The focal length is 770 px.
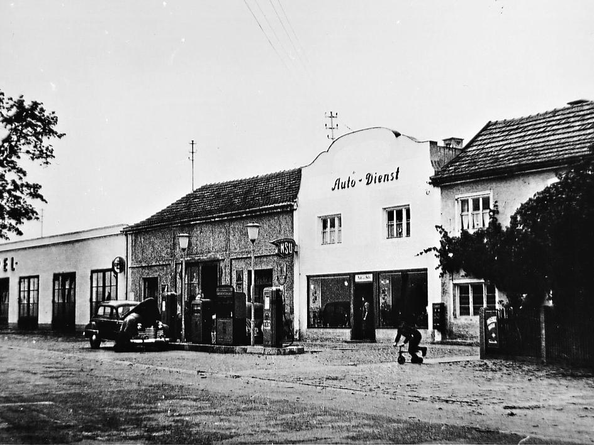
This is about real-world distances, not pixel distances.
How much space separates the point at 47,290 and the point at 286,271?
30.4 feet

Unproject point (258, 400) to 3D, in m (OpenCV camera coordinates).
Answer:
(-0.54, 2.55, 11.06)

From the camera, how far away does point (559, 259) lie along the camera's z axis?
39.6ft

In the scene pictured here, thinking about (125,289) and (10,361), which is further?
(125,289)

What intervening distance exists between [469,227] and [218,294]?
23.5ft

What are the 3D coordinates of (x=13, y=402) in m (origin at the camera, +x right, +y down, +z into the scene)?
(-4.13, 2.62, 11.24)

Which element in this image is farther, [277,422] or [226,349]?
[226,349]

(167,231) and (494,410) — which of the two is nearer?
(494,410)

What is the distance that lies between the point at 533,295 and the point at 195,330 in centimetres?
1109

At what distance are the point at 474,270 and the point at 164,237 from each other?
52.2 feet

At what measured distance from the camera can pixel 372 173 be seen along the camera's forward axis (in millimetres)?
23007

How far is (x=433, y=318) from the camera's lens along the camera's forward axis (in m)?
21.1

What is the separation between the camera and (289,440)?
8.37 metres

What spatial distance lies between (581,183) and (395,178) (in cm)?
1052

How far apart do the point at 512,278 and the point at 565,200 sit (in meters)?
3.34

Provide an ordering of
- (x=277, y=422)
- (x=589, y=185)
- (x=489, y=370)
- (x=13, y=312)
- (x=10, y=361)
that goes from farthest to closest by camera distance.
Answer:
(x=13, y=312) > (x=10, y=361) > (x=489, y=370) > (x=589, y=185) > (x=277, y=422)

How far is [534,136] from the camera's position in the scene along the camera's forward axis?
1578cm

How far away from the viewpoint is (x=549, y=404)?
33.4 feet

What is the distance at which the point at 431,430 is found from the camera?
8.66 m

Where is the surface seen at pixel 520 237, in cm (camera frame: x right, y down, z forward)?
(433, 29, 1504)

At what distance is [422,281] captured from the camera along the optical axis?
864 inches

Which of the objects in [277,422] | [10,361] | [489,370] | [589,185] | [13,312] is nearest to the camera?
[277,422]

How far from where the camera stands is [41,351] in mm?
21432
